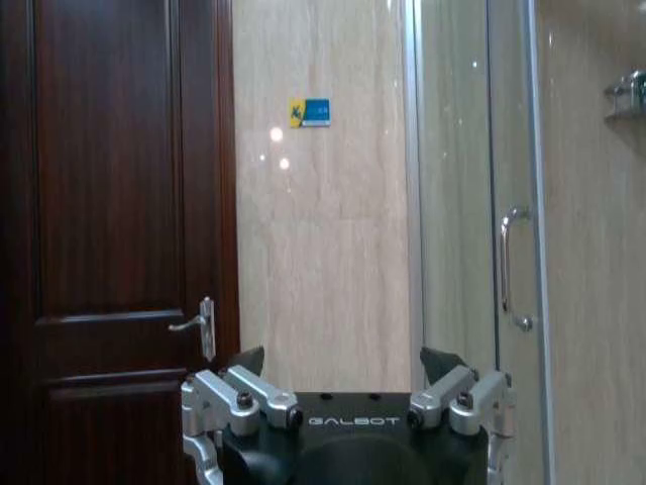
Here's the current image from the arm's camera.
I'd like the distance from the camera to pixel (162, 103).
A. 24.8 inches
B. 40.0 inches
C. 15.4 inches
B
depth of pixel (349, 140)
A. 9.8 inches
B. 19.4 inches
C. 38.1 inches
C
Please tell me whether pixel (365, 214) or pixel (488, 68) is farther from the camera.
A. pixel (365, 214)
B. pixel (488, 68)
A
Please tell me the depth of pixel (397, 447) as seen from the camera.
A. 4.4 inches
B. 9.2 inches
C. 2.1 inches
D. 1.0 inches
A
